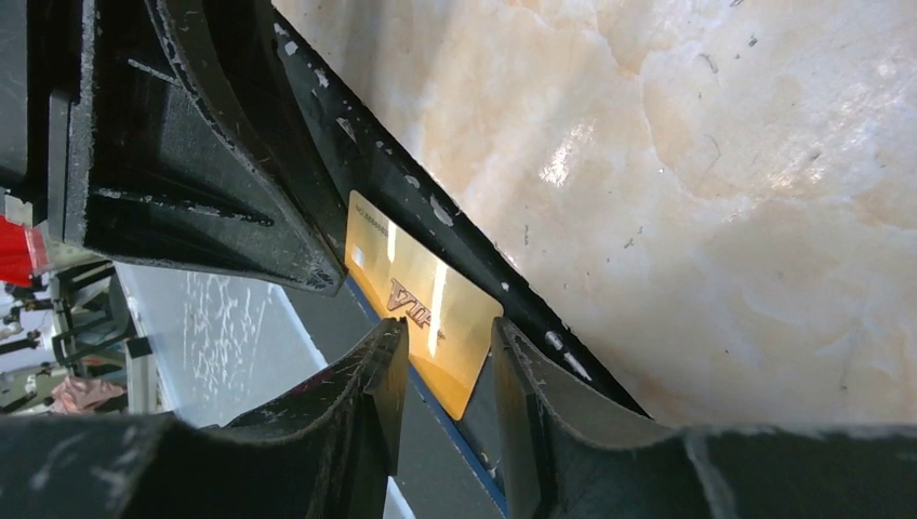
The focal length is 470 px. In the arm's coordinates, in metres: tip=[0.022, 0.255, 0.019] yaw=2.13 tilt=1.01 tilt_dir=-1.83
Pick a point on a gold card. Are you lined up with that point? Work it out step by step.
Gold card: at (412, 285)
Going straight down, the gripper lands at: (470, 319)
Error right in the image ≈ -0.030 m
Error up in the image ≈ 0.007 m
Image right, in the arm's axes = (cos(yaw), sin(yaw)) = (cos(2.13), sin(2.13)) = (-0.531, 0.848)
Image up, in the arm's axes = (-sin(yaw), cos(yaw)) = (-0.848, -0.531)
Move = error right × image right + error up × image up = -0.030 × (-0.531, 0.848) + 0.007 × (-0.848, -0.531) = (0.010, -0.029) m
Target = tip + move = (0.022, 0.255) + (0.010, -0.029) = (0.032, 0.226) m
Length of the move = √(0.010² + (-0.029)²) = 0.031 m
Lined up (within 0.02 m)? 0.031 ≥ 0.02, so no
